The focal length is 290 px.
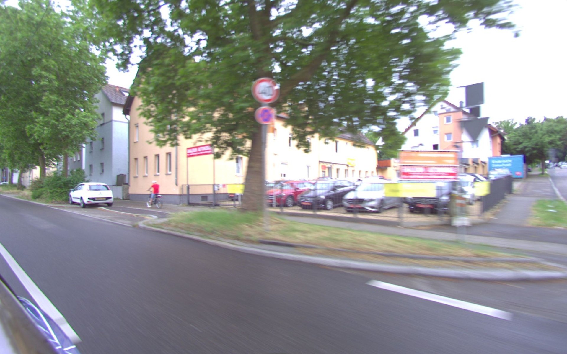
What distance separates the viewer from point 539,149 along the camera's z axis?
42.6 meters

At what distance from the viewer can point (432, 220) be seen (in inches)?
434

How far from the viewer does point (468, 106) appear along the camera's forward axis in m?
7.95

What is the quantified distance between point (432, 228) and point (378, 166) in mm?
37509

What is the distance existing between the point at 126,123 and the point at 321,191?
25842 mm

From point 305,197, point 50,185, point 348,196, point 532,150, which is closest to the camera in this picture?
point 348,196

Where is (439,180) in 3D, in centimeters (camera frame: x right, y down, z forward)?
(654, 16, 1202)

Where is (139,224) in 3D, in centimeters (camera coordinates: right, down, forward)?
(-489, 164, 1030)

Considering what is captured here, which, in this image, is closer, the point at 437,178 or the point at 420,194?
the point at 420,194

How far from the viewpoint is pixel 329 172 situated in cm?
3676

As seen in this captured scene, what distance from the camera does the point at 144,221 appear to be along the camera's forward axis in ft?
36.2

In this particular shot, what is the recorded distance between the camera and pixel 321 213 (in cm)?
1400

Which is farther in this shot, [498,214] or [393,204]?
[393,204]

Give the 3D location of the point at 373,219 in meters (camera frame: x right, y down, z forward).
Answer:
(3.73, 1.66, 11.59)

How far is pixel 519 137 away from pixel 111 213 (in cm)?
5511

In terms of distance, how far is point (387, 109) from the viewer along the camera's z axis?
396 inches

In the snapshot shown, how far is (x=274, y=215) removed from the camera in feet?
30.2

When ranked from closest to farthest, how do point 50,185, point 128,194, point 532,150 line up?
point 50,185, point 128,194, point 532,150

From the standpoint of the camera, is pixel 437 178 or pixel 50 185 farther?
pixel 50 185

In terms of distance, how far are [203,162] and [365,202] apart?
44.7 feet

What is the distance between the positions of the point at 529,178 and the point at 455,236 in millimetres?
44899

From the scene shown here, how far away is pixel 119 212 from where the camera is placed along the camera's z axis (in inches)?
630

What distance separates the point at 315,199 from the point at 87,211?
41.4 ft
